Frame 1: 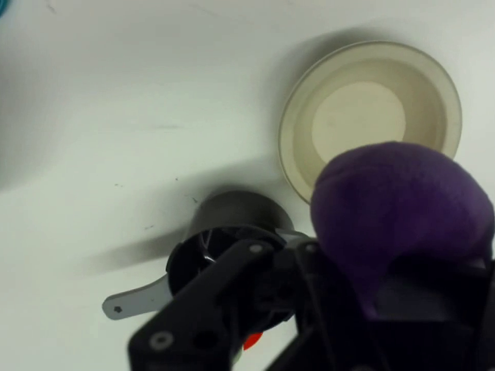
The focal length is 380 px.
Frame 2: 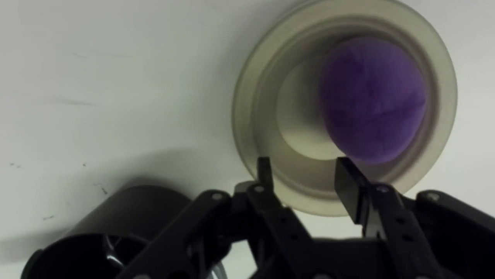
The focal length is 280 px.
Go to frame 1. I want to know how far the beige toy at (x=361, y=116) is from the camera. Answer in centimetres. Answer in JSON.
{"value_cm": 34.8}
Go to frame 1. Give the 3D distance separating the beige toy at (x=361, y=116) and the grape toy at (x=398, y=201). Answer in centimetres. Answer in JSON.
{"value_cm": 25.7}
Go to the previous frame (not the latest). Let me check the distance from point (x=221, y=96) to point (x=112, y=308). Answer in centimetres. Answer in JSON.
{"value_cm": 24.0}
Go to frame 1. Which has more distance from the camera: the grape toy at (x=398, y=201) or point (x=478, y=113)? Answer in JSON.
{"value": "point (x=478, y=113)"}
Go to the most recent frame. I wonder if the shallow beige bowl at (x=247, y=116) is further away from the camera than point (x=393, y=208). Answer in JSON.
{"value": true}
